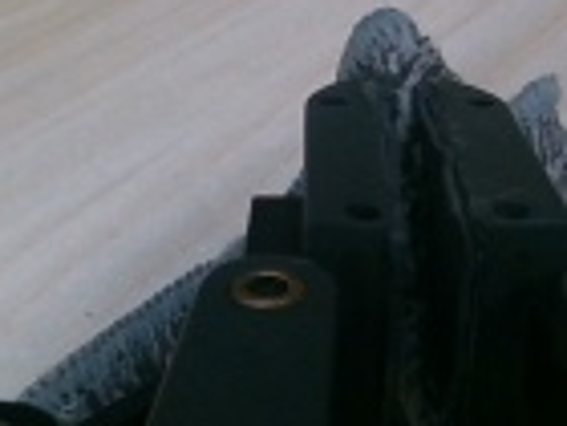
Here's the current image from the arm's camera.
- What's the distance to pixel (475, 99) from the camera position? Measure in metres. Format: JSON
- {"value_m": 0.111}
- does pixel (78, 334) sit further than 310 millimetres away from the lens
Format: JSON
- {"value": false}
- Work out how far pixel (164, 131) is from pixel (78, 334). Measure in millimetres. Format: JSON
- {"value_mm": 44}
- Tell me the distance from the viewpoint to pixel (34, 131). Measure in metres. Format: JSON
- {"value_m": 0.180}
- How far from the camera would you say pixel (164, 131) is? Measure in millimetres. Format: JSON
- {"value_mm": 180}
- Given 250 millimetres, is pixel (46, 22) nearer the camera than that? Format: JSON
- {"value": true}
